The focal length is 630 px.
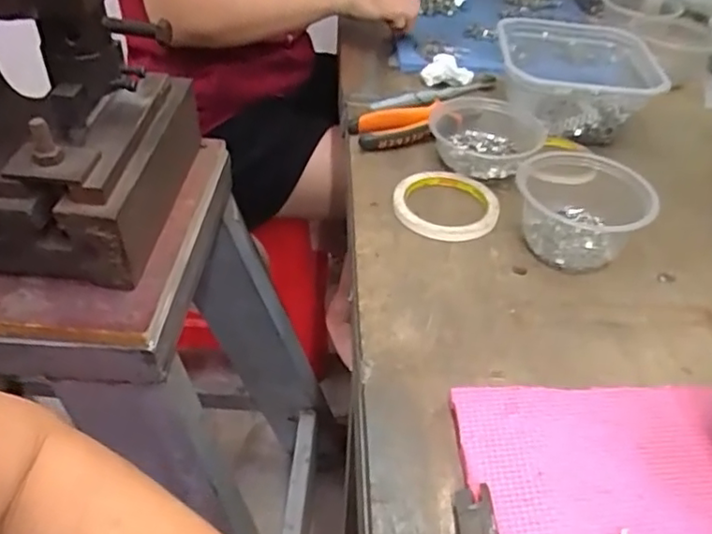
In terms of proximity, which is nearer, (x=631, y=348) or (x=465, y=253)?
(x=631, y=348)

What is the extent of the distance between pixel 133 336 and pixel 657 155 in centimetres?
57.5

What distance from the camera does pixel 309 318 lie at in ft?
4.022

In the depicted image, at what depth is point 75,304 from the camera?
527 mm

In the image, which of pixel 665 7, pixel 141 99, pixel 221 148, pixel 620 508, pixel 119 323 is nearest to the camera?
pixel 620 508

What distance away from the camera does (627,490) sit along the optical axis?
364mm

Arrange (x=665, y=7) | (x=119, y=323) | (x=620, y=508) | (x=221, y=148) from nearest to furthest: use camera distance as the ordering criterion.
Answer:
(x=620, y=508)
(x=119, y=323)
(x=221, y=148)
(x=665, y=7)

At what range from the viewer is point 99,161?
0.510 metres

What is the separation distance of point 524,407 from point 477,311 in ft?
0.330

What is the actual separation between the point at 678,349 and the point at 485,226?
18.6cm

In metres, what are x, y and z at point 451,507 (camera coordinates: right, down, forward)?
(0.057, 0.142, 0.365)

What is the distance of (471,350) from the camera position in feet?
1.498

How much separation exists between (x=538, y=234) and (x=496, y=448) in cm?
22.7

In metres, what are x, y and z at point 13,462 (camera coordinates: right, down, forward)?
(-0.172, 0.099, 0.326)

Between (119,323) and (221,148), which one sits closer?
(119,323)

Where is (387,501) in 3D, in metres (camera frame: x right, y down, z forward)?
(0.019, 0.138, 0.365)

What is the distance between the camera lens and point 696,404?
41.3 centimetres

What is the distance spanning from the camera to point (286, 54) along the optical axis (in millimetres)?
969

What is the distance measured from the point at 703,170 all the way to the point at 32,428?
2.208 ft

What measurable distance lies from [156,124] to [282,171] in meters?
0.428

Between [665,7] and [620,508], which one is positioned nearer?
[620,508]

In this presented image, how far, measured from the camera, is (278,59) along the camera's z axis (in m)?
0.963

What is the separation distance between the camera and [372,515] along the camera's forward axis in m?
0.360
